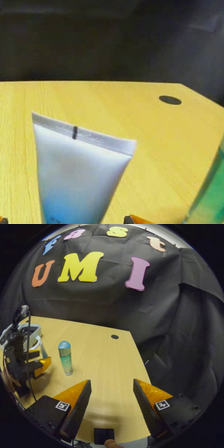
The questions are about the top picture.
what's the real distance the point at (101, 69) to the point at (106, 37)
96 mm

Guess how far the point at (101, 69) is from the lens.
600 mm

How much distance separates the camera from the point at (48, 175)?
95 mm

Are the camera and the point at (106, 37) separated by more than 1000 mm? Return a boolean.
false

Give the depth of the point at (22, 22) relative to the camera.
474 mm

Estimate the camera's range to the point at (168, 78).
686 mm

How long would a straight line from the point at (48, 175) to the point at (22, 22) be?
492 mm

